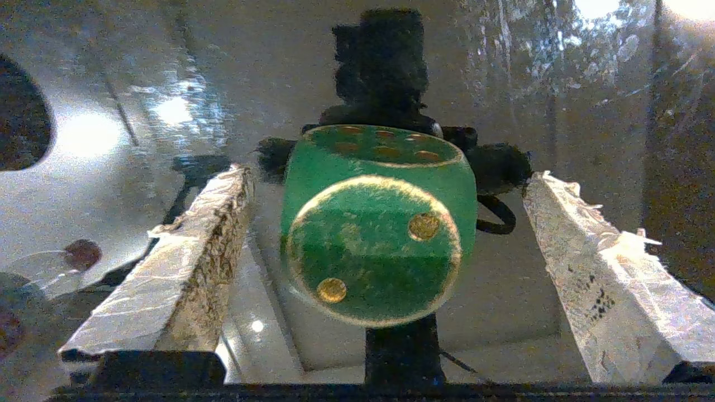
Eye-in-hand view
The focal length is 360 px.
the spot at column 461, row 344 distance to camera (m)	0.721
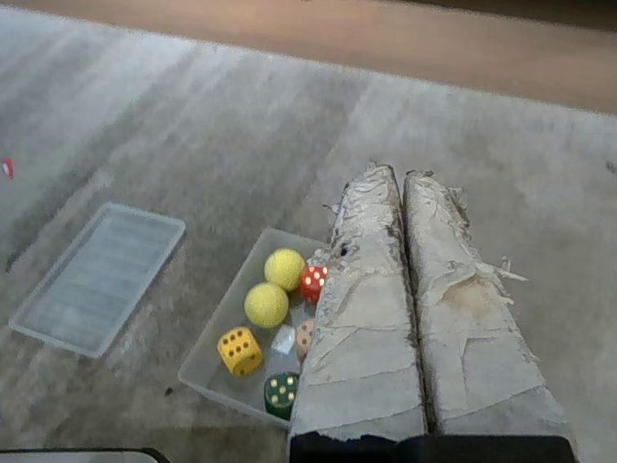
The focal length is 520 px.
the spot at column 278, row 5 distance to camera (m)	1.443
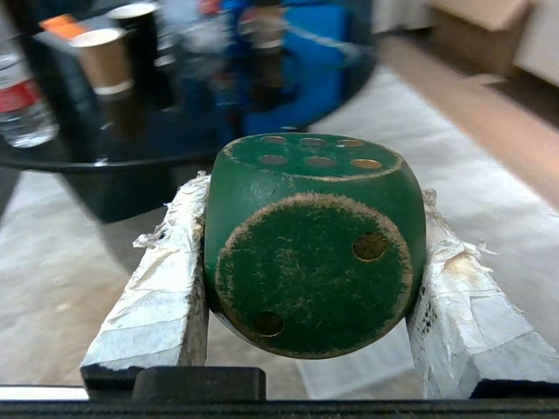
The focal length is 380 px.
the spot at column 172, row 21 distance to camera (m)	1.003
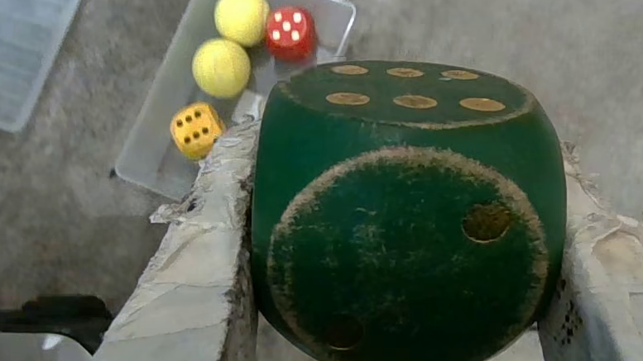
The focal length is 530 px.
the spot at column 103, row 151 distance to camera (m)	0.666
